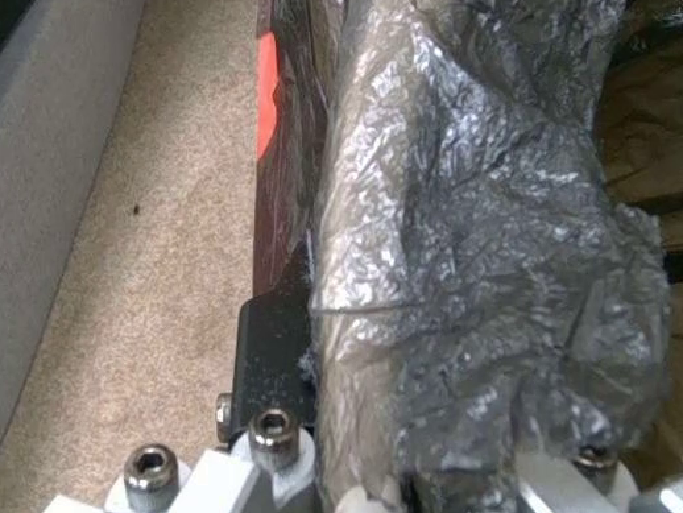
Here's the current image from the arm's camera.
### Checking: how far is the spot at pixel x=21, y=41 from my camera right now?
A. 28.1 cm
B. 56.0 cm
B

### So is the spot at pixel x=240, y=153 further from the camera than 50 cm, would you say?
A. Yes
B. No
A

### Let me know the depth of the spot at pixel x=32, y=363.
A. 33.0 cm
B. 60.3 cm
B

